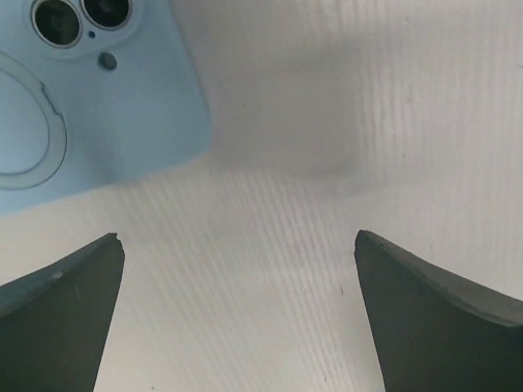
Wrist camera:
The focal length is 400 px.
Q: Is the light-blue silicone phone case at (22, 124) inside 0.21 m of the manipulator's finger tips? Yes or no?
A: yes
